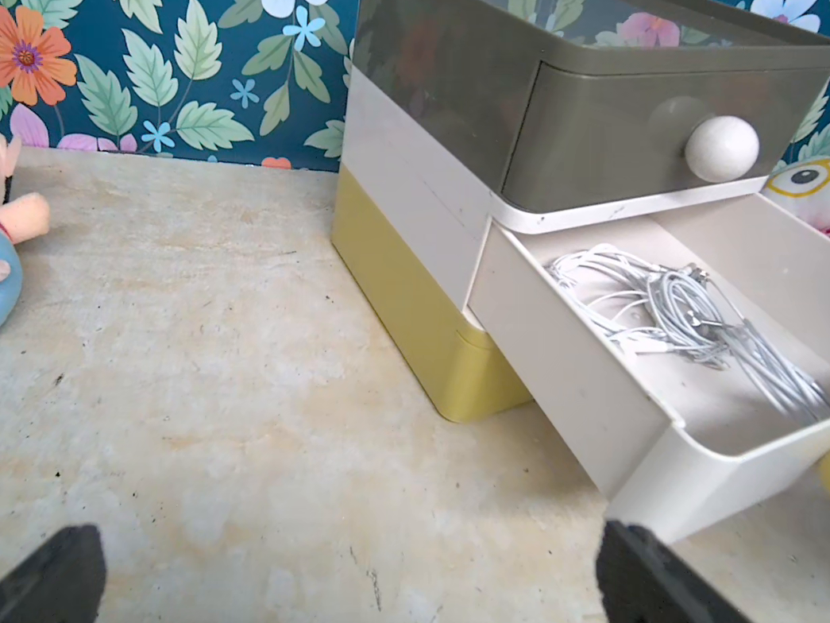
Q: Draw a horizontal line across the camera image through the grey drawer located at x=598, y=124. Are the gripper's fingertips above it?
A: no
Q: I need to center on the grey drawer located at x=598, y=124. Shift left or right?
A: right
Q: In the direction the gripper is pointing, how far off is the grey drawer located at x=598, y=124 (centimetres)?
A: 16.1 cm
